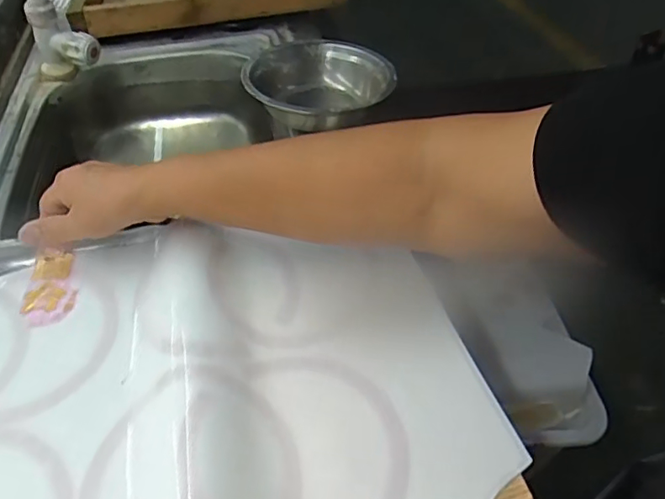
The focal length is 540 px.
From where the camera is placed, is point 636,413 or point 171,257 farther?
point 636,413

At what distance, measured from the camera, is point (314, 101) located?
2.180ft

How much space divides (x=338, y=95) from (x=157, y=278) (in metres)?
0.342

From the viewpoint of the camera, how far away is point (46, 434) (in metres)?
0.349

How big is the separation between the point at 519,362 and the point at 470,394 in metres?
0.645

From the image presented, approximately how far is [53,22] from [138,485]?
1.954ft

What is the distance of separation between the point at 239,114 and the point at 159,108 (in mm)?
126

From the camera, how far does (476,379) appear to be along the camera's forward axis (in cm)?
36.4

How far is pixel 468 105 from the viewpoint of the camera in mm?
1812

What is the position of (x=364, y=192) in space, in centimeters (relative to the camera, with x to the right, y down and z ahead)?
(2.1, -3.8, 36.0)

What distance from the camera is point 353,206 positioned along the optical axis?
36.5 centimetres

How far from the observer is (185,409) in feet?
1.127

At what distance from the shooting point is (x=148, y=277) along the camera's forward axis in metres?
0.430

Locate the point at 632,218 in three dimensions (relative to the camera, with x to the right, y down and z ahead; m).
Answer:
(0.228, -0.024, 0.426)

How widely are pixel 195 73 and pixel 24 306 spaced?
472 mm

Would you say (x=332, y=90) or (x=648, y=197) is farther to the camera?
(x=332, y=90)

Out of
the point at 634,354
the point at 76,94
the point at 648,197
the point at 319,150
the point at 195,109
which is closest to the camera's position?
the point at 319,150

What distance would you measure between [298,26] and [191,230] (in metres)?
0.500

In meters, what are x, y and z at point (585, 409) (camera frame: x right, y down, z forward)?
(0.374, 0.236, 0.831)

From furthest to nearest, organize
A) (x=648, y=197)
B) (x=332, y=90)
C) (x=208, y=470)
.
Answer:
(x=332, y=90) → (x=648, y=197) → (x=208, y=470)

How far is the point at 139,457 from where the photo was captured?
331 mm

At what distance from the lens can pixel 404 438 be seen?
13.83 inches

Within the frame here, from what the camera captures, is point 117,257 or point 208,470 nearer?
point 208,470
